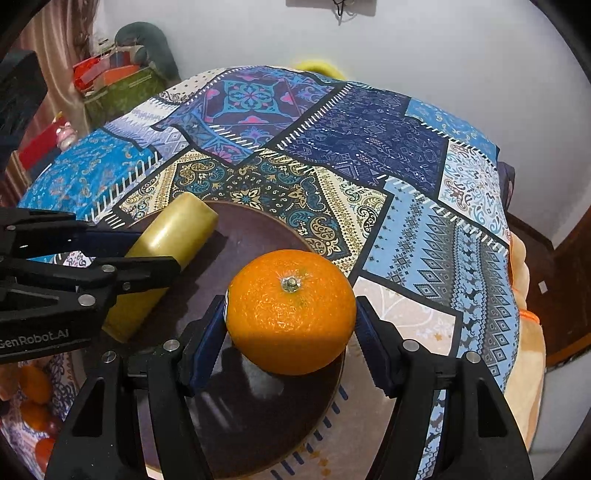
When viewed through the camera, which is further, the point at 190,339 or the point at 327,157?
the point at 327,157

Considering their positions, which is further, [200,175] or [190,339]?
[200,175]

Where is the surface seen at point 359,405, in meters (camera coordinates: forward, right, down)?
(0.109, 0.043, 0.098)

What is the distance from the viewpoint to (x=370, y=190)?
8.77 inches

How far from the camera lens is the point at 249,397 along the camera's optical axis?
4.21 inches

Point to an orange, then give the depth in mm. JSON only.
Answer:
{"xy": [292, 310], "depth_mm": 85}

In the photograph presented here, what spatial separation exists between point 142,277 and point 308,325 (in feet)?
0.28

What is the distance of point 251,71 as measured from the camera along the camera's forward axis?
343 millimetres

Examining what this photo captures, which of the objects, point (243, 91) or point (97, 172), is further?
point (243, 91)

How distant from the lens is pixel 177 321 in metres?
0.13

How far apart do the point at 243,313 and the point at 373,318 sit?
0.178 feet

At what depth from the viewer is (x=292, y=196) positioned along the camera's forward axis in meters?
0.22

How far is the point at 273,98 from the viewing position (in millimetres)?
320

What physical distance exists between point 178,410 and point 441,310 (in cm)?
18.0

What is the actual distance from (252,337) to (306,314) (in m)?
0.02

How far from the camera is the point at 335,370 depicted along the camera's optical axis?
10.8 centimetres

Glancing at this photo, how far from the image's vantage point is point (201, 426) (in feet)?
0.30

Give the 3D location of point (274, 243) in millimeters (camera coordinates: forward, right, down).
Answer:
(158, -9, -1)
